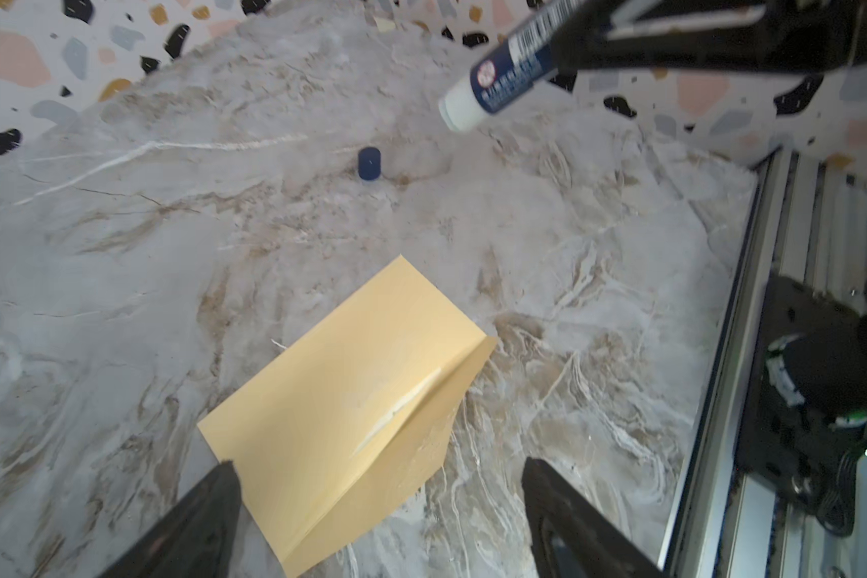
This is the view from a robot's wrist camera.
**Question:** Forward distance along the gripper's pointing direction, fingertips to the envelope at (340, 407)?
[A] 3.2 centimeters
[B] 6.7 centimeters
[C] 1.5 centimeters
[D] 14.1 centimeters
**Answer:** [D]

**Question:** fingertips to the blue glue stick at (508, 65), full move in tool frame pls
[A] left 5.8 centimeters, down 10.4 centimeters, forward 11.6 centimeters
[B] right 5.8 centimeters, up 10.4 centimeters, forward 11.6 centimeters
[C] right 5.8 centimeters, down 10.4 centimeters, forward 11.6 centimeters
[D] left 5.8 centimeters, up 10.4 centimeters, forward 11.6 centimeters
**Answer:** [B]

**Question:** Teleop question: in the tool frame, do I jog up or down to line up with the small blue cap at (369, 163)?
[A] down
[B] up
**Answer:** [B]

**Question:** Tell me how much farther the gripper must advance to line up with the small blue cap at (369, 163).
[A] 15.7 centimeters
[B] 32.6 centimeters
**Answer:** [B]

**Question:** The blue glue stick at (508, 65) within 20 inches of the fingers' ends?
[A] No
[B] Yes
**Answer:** [B]

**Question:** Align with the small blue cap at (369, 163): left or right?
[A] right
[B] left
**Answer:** [B]

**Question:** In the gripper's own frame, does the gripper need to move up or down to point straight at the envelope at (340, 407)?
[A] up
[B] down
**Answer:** [B]

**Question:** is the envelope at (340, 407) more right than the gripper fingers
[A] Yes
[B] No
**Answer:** [B]

